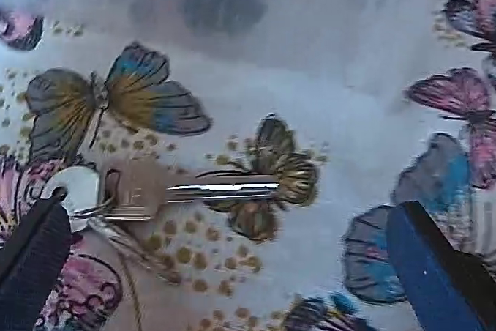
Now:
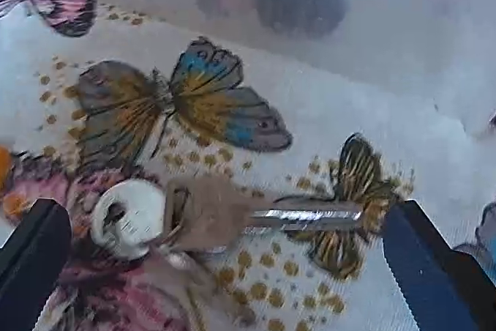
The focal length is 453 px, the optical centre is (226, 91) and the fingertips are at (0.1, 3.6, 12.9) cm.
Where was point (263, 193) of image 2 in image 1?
[186, 170]
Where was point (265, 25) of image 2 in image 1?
[190, 27]
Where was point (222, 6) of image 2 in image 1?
[153, 14]
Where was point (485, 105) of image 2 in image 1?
[396, 80]
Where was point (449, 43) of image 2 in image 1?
[364, 28]
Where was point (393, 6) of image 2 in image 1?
[311, 1]
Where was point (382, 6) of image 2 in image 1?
[300, 1]
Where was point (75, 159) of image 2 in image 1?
[25, 154]
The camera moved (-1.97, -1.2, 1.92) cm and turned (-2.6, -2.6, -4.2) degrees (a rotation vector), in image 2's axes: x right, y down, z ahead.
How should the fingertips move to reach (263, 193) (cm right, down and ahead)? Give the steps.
Same point in image 1: (186, 170)
Lens distortion: small
Corrected for the turn = (186, 170) rotated by (2.6, 2.6, 4.2) degrees = (202, 146)
Shift in x = 202 - 263 = -61 px
Pixels from centre = 202 - 226 = -24 px
Depth = (focal length × move right - pixels from centre × move ahead) / shift = (453 × (-1.97) - (-24) × 1.92) / (-61) = (-892.41 - (-46.08)) / (-61) = -846.33 / (-61) = 13.9 cm
Right of the camera = (x - centre x) × depth / focal length = (263 - 226) × 13.9 / 453 = 1.1 cm
Down from the camera = (y - centre y) × depth / focal length = (193 - 91) × 13.9 / 453 = 3.1 cm
From the fingertips = (right, down, depth) - fingertips = (1.1, 3.1, 13.9) - (0.1, 3.6, 12.9) = (1.0, -0.5, 1.0) cm
Would closing now pinch that exact spot? maybe
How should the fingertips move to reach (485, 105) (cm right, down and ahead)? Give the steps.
Same point in image 1: (396, 80)
Lens distortion: too large to triangulate
Estimated depth ≈ 14.0 cm
Right of the camera ≈ 9.1 cm
Down from the camera ≈ 0.5 cm
From the fingertips = (right, down, depth) - fingertips = (9.1, 0.5, 14.0) - (0.1, 3.6, 12.9) = (9.0, -3.1, 1.1) cm
Would closing now pinch that exact spot? no
